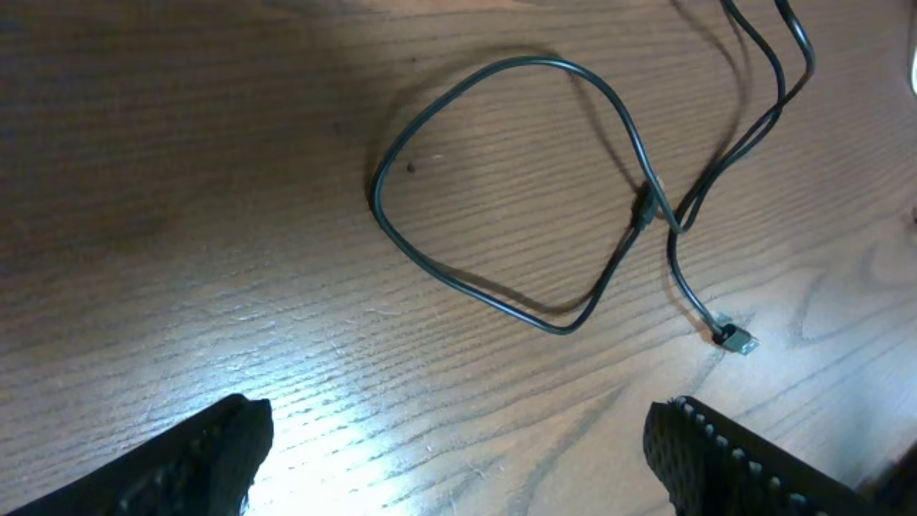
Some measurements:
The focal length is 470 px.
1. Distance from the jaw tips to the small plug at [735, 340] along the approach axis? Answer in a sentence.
In the pointing direction, the distance still to close between the jaws and the small plug at [735, 340] is 14.8 cm.
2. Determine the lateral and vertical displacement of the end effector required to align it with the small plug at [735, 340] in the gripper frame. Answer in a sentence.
To line the gripper up with the small plug at [735, 340] in its own frame, it should move 15.8 cm right and 8.7 cm down.
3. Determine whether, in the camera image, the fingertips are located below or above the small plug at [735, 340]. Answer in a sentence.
The fingertips appear below the small plug at [735, 340] in the camera image.
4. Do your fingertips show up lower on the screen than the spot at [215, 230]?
Yes.
